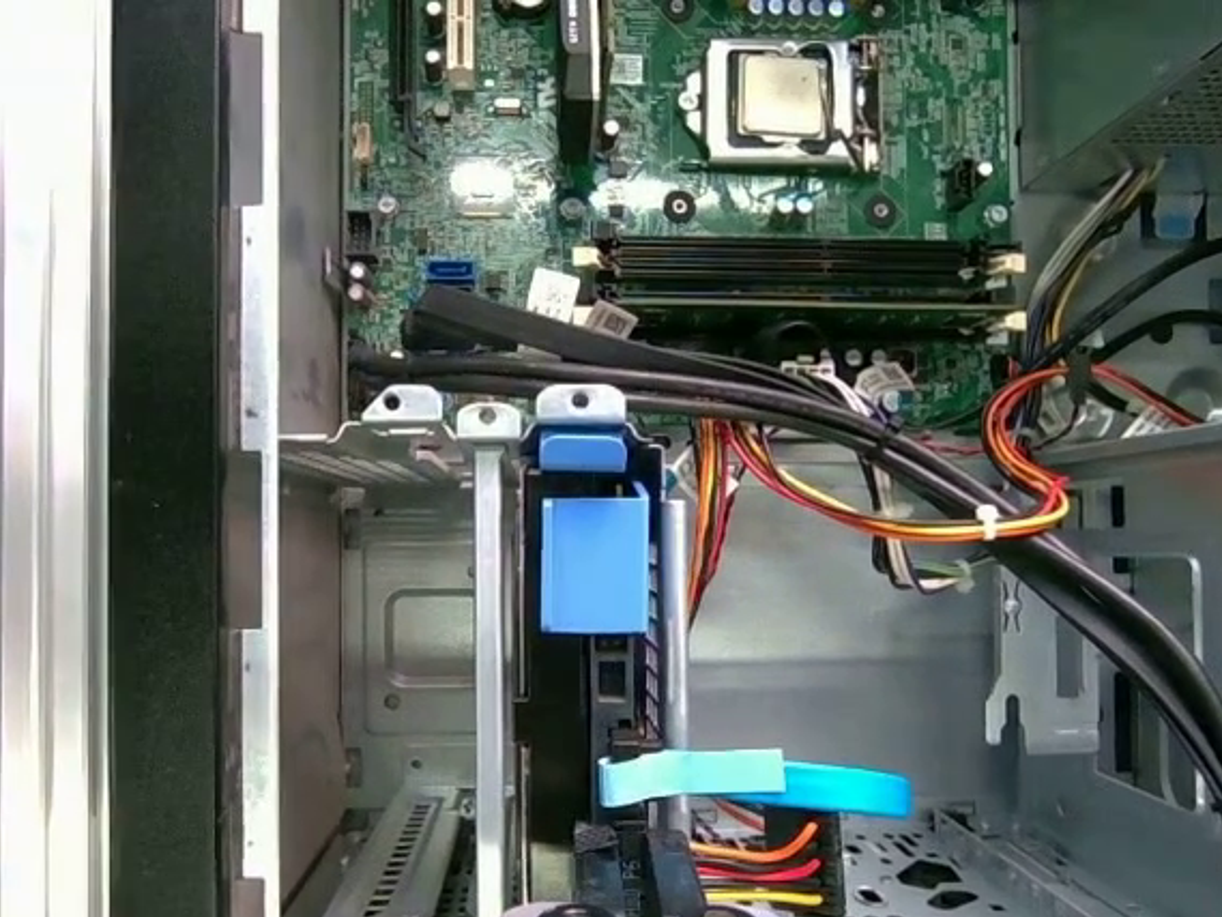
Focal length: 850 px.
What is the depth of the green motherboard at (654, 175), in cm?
31.5
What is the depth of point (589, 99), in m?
0.24
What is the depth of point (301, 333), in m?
0.25
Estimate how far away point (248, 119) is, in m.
0.15
